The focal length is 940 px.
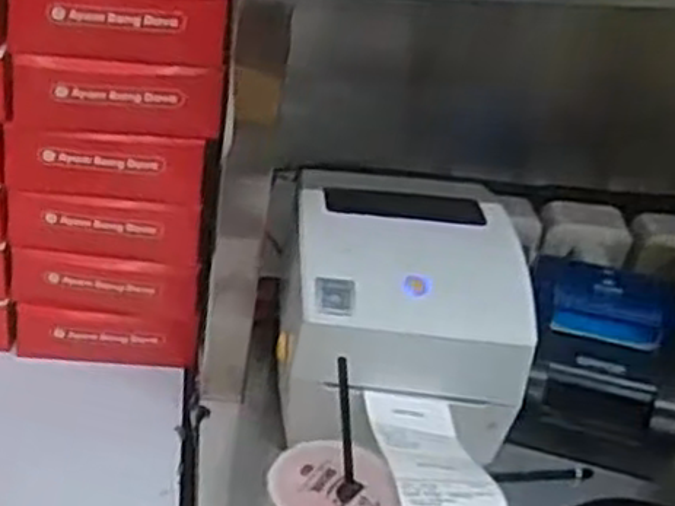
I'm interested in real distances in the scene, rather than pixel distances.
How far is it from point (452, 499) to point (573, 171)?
693 mm

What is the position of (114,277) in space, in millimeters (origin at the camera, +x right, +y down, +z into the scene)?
(-207, 23, 861)

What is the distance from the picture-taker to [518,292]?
2.570 feet

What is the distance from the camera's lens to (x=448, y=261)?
80.1cm

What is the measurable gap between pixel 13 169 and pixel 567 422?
0.511m

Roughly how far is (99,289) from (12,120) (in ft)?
0.607

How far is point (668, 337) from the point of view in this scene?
91.1 centimetres

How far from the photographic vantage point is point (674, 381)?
888mm

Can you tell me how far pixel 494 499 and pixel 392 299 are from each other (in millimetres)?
187

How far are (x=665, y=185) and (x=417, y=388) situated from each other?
1.949 feet

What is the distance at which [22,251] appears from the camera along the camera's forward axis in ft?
2.754

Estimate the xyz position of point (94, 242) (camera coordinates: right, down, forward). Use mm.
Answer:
(-221, -10, 841)

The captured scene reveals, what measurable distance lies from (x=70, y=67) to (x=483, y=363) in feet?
1.295

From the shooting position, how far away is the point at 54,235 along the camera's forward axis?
83.1cm

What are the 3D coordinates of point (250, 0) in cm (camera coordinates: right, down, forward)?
(-6.5, -18.1, 68.6)

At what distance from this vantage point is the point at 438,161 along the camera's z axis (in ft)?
3.961

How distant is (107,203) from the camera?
32.25 inches

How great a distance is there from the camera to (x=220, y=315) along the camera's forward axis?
80.9 cm
